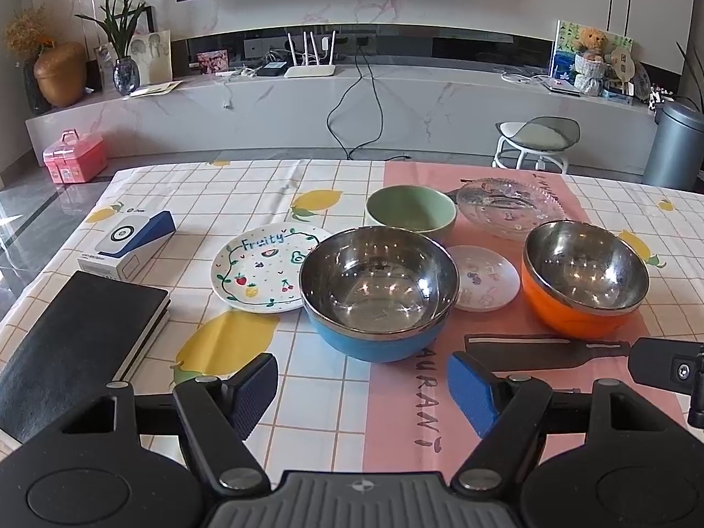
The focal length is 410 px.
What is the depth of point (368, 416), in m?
0.29
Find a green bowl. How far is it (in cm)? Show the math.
Position in the image: (421, 210)
Edges: (371, 195), (454, 222)
Span in pixels = sqrt((454 - 371)**2 + (222 - 195)**2) = 87 px
Physical span ~ 9.5 cm
Depth = focal length * physical span / span in pixels = 410 * 9.5 / 87 = 44.8 cm
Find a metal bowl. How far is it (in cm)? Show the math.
Position in the image: (373, 286)
Edges: (301, 293), (458, 293)
Span in pixels = 458 - 301 = 157 px
Physical span ~ 11.9 cm
Depth = focal length * physical span / span in pixels = 410 * 11.9 / 157 = 31.1 cm
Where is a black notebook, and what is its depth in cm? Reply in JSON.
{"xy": [85, 343], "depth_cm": 30.7}
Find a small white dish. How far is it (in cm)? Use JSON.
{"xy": [488, 279], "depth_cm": 40.4}
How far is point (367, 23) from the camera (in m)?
1.47
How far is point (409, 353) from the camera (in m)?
0.30
